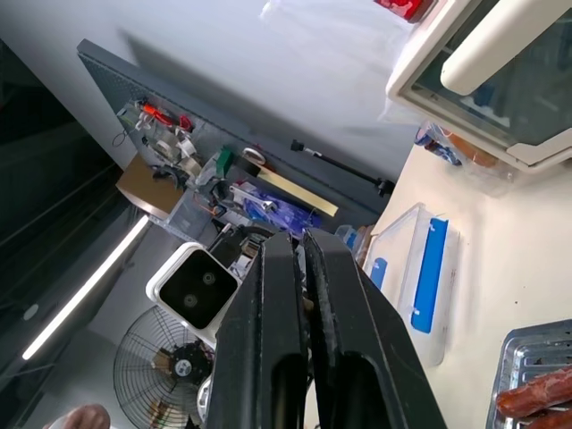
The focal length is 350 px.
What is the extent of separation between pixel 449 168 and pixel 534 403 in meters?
0.448

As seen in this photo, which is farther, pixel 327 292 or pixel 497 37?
pixel 497 37

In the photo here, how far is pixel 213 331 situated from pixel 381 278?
1.244 feet

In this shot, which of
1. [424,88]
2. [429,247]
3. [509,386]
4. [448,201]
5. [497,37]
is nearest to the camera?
[497,37]

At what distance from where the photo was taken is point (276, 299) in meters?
0.065

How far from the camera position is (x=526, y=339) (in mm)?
283

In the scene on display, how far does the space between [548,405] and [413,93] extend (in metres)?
0.278

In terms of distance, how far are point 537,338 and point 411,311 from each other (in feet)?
0.396

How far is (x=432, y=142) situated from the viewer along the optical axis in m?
0.565

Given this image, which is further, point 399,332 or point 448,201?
point 448,201

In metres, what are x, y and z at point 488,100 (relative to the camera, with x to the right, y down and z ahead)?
(0.191, -0.105, 0.318)

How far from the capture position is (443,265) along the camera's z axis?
420 millimetres

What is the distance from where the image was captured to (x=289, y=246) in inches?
3.25

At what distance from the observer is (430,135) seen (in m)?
0.535

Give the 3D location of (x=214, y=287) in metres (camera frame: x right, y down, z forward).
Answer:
(-0.046, 0.050, 0.244)

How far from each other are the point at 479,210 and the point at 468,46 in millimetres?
281

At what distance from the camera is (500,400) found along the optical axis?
0.828ft

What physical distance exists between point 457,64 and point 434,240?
23.8 centimetres

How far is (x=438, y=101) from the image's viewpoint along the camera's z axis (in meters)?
0.344

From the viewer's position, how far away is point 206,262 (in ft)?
0.803

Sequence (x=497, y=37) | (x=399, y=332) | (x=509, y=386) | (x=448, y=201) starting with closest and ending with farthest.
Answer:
(x=399, y=332) → (x=497, y=37) → (x=509, y=386) → (x=448, y=201)

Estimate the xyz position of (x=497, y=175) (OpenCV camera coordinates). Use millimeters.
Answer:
(274, -50, 439)
